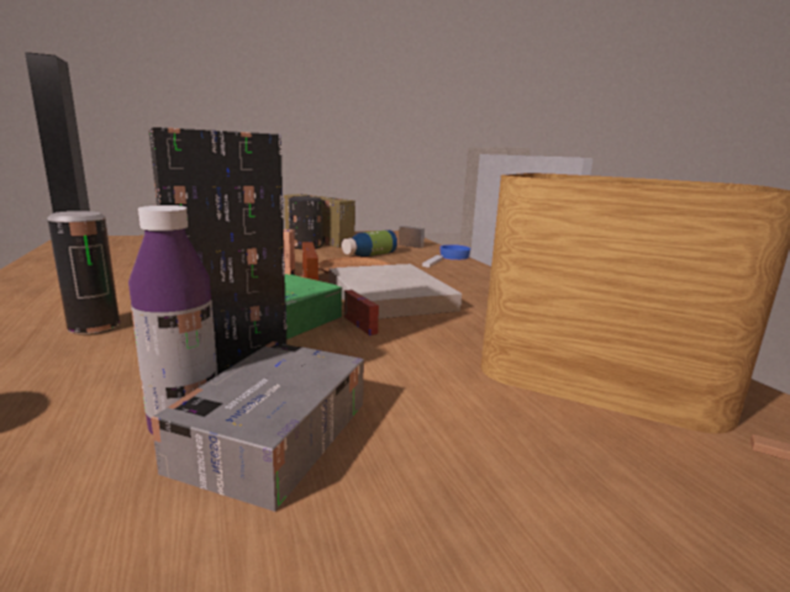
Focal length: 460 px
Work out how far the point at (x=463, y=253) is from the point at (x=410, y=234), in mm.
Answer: About 164 mm
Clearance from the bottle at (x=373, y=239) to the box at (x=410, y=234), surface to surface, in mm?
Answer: About 82 mm
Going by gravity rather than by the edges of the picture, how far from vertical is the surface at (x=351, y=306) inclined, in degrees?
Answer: About 0°
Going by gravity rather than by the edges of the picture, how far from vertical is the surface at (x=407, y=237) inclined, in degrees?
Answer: About 0°
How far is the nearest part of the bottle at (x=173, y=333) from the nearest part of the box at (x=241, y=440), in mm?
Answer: About 6 mm
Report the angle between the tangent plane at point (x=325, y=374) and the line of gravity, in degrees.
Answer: About 90°
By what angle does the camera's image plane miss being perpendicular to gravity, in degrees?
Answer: About 73°
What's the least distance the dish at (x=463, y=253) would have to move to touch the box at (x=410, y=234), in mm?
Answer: About 70 mm
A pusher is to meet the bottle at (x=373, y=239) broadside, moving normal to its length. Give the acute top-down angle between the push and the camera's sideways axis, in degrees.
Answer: About 47°
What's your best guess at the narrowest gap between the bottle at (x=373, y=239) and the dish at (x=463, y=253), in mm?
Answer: About 93 mm
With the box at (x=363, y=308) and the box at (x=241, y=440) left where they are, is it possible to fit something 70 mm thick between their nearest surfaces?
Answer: Yes
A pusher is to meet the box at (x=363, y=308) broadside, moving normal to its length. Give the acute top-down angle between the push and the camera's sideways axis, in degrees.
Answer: About 31°
